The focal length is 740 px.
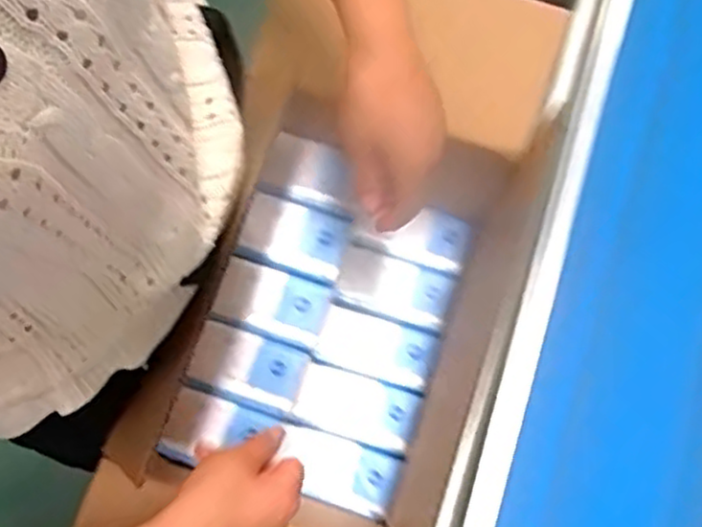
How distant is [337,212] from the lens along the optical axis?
0.680m

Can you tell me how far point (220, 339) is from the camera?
2.179 feet

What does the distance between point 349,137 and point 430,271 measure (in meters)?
0.306

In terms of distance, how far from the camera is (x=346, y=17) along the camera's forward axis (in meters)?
0.432

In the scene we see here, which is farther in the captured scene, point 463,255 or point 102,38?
point 463,255

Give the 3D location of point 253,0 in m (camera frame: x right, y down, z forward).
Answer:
(-0.081, -0.217, 0.605)

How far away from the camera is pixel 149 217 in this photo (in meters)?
0.331

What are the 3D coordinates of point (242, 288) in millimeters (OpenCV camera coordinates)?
(-99, 23, 671)

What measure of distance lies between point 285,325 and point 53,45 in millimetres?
448

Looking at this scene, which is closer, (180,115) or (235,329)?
(180,115)

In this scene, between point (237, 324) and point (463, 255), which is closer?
point (237, 324)

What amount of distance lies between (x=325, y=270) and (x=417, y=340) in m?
0.135

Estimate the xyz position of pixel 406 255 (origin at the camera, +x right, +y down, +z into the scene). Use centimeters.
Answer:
(5.7, -0.8, 76.3)

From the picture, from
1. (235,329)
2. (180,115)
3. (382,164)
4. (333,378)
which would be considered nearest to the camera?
(180,115)

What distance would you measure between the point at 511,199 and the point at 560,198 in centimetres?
14.7

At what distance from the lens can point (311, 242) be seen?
0.679 m

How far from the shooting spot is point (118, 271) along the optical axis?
0.346 meters

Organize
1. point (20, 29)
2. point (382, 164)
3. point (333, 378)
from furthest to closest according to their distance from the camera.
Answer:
point (333, 378) > point (382, 164) > point (20, 29)

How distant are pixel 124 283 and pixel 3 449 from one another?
114.4 cm

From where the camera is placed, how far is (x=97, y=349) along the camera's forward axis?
402 millimetres

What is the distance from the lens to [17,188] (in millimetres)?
236

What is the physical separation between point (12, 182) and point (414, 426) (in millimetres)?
562

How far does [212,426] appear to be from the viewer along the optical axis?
25.27 inches
